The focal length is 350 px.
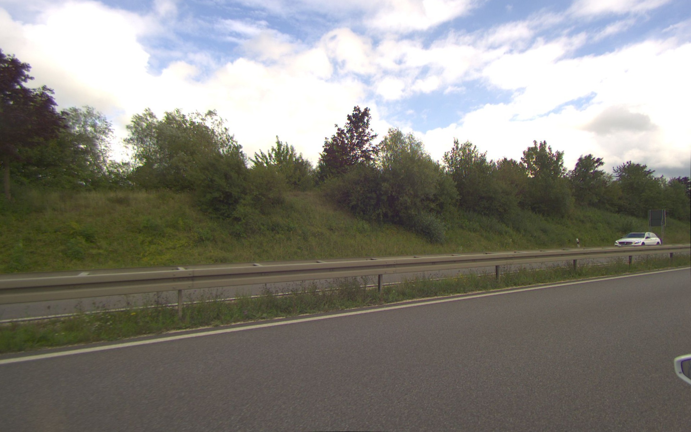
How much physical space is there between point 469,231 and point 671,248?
50.6 ft

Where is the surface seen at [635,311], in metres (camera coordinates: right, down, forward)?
(4.98, 1.54, 6.14)

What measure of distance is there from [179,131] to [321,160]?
1404 cm

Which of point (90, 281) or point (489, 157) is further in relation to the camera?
point (489, 157)

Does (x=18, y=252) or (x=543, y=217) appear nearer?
(x=18, y=252)

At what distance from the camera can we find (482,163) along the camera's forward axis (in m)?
35.8

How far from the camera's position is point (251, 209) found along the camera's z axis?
21.6 meters

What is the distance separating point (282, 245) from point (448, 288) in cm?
1352

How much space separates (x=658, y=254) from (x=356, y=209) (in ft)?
57.8

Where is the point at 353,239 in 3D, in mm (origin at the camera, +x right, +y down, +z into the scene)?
(323, 1335, 23175)

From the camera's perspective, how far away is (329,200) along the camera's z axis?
28.0 metres

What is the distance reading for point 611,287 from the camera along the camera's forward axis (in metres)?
8.16

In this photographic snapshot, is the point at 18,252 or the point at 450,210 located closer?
the point at 18,252

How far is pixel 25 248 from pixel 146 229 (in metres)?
4.69

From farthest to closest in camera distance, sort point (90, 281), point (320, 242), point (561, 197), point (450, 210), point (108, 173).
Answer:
1. point (561, 197)
2. point (450, 210)
3. point (108, 173)
4. point (320, 242)
5. point (90, 281)

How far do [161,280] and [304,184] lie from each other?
27.7 meters

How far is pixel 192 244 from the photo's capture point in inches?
737

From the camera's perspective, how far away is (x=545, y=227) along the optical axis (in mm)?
36423

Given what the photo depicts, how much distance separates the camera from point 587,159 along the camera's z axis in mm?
48231

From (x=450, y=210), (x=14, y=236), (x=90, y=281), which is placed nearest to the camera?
(x=90, y=281)

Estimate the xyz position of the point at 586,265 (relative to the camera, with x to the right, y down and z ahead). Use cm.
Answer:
(809, 151, 1202)

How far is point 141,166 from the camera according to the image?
25786 mm

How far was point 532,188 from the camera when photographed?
40.8 meters
